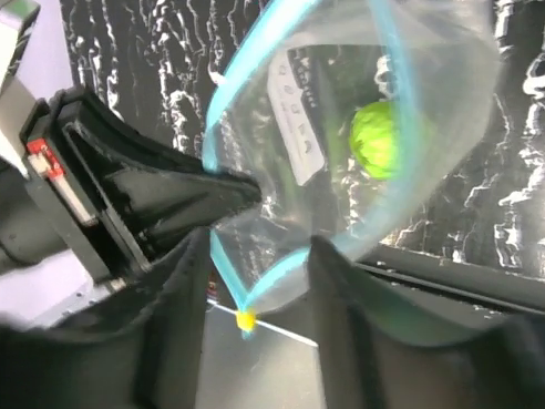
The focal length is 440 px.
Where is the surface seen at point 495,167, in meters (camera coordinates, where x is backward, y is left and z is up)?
(-0.397, -0.204, 0.034)

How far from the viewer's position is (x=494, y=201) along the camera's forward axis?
40.8cm

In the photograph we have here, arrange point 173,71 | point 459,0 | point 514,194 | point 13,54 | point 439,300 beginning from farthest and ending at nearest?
point 173,71
point 439,300
point 514,194
point 459,0
point 13,54

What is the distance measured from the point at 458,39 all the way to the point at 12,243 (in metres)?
0.363

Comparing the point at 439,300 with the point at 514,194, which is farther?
the point at 439,300

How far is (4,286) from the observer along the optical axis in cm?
76.2

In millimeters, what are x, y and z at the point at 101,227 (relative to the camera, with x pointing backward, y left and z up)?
(-232, 92, -12)

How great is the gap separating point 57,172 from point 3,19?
0.068 meters

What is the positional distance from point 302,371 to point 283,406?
9.1 cm

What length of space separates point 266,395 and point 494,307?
1.265 ft

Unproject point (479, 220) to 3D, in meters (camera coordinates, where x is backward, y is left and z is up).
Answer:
(-0.421, -0.199, -0.015)

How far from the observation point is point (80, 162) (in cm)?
20.9

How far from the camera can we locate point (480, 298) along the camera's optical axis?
448 millimetres

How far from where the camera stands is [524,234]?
0.403 meters

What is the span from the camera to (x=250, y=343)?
66.3 cm

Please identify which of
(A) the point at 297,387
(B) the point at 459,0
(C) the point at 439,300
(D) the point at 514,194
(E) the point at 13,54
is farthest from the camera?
(A) the point at 297,387

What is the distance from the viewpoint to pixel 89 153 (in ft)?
0.694

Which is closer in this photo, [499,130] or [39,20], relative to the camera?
[499,130]

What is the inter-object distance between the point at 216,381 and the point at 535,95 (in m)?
0.635

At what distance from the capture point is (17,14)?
0.566 feet

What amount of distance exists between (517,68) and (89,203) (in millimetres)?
351

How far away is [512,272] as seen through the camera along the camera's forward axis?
0.421 m
